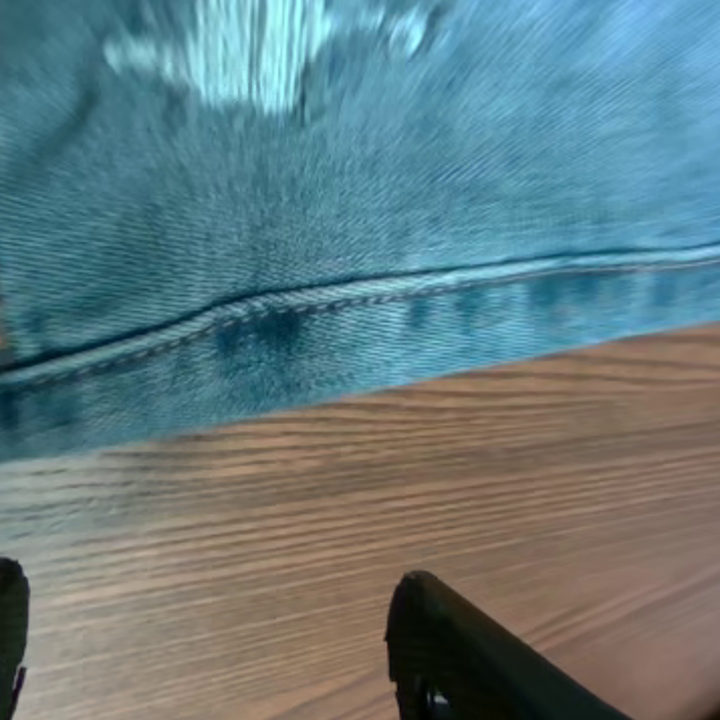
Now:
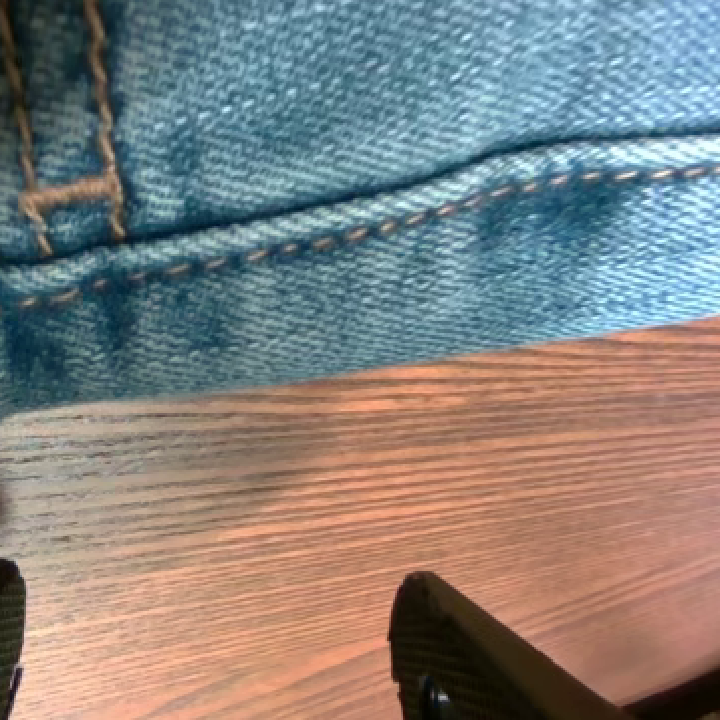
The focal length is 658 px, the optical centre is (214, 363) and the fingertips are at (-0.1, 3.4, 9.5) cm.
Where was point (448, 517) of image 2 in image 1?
[340, 564]
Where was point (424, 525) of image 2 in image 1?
[320, 572]
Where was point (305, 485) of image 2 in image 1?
[202, 538]
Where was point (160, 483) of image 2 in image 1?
[81, 540]
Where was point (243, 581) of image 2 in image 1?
[169, 628]
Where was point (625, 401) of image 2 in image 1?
[463, 455]
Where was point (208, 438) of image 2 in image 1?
[115, 502]
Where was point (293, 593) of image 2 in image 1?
[216, 640]
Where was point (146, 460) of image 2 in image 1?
[68, 522]
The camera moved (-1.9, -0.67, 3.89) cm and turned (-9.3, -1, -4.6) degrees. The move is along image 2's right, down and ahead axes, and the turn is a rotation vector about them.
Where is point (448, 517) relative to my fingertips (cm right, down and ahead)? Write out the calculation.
Match in image 1: (340, 564)
Lens distortion: small
Corrected for the turn = (340, 564) rotated by (9.3, 1, 4.6) degrees = (335, 462)
Shift in x = 335 - 448 = -113 px
Pixels from centre = 335 - 214 = 121 px
Depth = (focal length · move right - pixels from centre · move ahead) / shift = (658 · (-1.9) - 121 · 3.89) / (-113) = (-1250.2 - 470.69) / (-113) = -1720.89 / (-113) = 15.2 cm
Right of the camera = (x - centre x) · depth / focal length = (448 - 214) · 15.2 / 658 = 5.4 cm
Down from the camera = (y - centre y) · depth / focal length = (517 - 363) · 15.2 / 658 = 3.6 cm
From the fingertips = (right, down, depth) - fingertips = (5.4, 3.6, 15.2) - (-0.1, 3.4, 9.5) = (5.5, 0.2, 5.7) cm
Would closing now pinch that exact spot? no
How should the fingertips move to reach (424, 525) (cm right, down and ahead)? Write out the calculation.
Match in image 1: (320, 572)
Lens distortion: small
Corrected for the turn = (320, 572) rotated by (9.3, 1, 4.6) degrees = (315, 468)
Shift in x = 315 - 424 = -109 px
Pixels from centre = 315 - 214 = 101 px
Depth = (focal length · move right - pixels from centre · move ahead) / shift = (658 · (-1.9) - 101 · 3.89) / (-109) = (-1250.2 - 392.89) / (-109) = -1643.09 / (-109) = 15.1 cm
Right of the camera = (x - centre x) · depth / focal length = (424 - 214) · 15.1 / 658 = 4.8 cm
Down from the camera = (y - centre y) · depth / focal length = (525 - 363) · 15.1 / 658 = 3.7 cm
From the fingertips = (right, down, depth) - fingertips = (4.8, 3.7, 15.1) - (-0.1, 3.4, 9.5) = (4.9, 0.3, 5.6) cm
Would closing now pinch that exact spot? no
